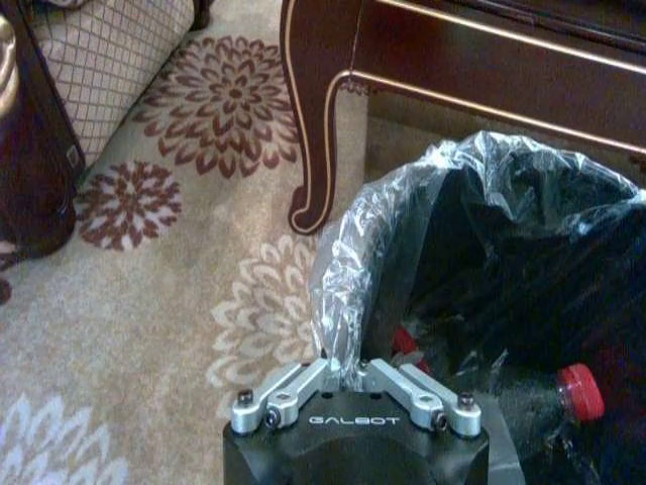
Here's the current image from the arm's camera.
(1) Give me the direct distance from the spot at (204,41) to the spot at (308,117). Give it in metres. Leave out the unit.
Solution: 0.734
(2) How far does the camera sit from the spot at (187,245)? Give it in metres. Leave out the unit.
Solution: 0.699
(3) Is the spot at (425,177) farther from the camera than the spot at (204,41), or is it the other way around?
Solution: spot at (204,41)
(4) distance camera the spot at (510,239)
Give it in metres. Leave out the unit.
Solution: 0.228
